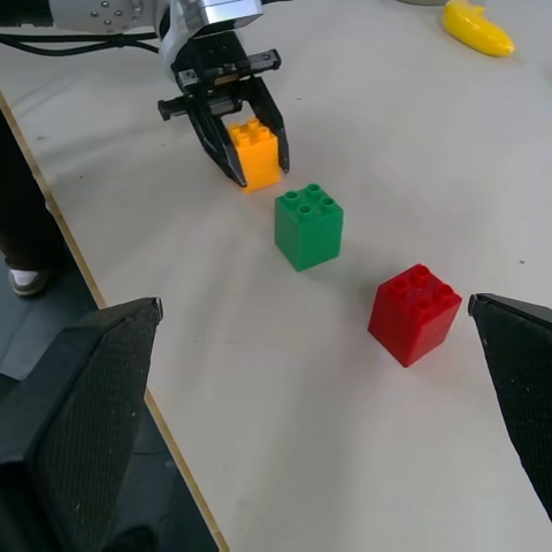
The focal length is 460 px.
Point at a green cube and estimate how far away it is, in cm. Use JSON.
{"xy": [309, 219], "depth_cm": 27.2}
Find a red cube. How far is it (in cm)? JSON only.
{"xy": [414, 309], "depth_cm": 22.4}
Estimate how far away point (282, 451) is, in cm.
21.6
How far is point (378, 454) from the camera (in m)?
0.22
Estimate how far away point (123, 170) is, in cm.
36.3
